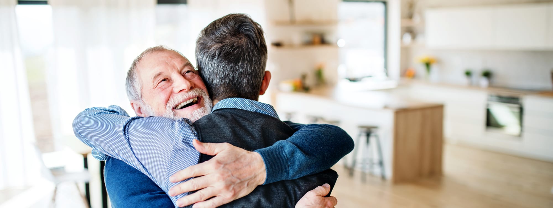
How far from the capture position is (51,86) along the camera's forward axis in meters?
4.89

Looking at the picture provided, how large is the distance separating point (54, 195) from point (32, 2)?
2.37m

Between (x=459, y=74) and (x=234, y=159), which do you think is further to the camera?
(x=459, y=74)

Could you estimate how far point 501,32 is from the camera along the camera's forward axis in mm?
5730

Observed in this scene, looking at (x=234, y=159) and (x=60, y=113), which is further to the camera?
(x=60, y=113)

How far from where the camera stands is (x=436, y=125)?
485 cm

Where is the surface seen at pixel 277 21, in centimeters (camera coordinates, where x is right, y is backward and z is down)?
(1, -620, -123)

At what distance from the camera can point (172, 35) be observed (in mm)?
5586

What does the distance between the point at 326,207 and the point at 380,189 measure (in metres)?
3.27

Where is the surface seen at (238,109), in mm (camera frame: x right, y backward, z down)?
(-106, -1168, 17)

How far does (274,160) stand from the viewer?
3.59ft

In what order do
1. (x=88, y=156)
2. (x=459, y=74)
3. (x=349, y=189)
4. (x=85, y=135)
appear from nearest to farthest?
(x=85, y=135) → (x=349, y=189) → (x=88, y=156) → (x=459, y=74)

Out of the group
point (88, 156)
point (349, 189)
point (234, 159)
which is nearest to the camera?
point (234, 159)

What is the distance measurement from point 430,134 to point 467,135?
1.63m

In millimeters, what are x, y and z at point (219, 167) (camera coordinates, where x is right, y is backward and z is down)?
(-139, -1021, 156)

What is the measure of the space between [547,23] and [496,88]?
3.55ft

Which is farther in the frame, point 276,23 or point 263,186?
point 276,23

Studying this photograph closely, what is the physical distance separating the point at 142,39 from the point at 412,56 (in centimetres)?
476

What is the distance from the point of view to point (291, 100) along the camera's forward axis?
6090 mm

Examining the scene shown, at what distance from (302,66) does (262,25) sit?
103 cm

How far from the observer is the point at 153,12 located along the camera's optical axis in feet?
17.3

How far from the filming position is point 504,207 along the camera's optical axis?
150 inches

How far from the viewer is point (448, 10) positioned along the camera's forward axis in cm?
641
